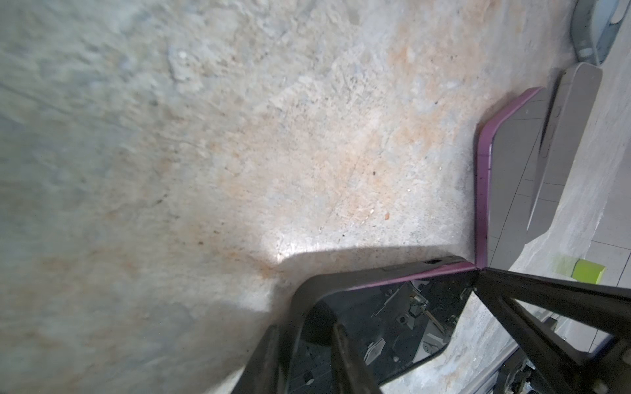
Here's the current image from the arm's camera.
[request] Please report the distance between the lens and the black phone case at <392, 273>.
A. 11.4 cm
B. 20.7 cm
C. 6.3 cm
D. 37.6 cm
[reply] A. 11.4 cm
[request] Give me the in-plane correction for aiming the gripper at the black phone case at <392, 273>.
A. 4.7 cm left, then 0.9 cm up
B. 4.7 cm right, then 0.9 cm up
[reply] B. 4.7 cm right, then 0.9 cm up
